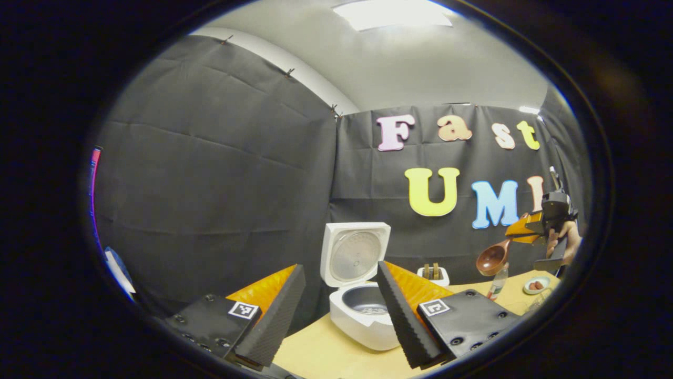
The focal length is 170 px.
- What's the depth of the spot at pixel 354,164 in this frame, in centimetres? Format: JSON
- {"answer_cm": 125.7}
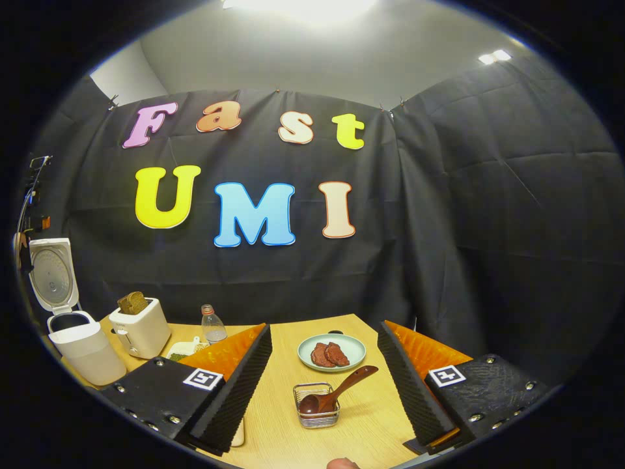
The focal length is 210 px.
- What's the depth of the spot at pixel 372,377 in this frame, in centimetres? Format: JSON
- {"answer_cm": 38.5}
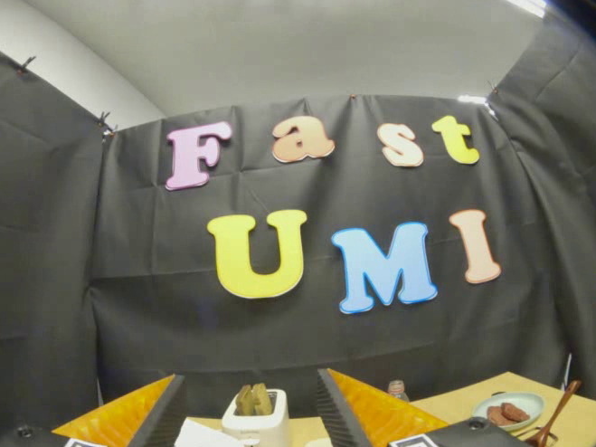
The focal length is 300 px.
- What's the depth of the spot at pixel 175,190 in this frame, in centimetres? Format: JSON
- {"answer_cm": 110.6}
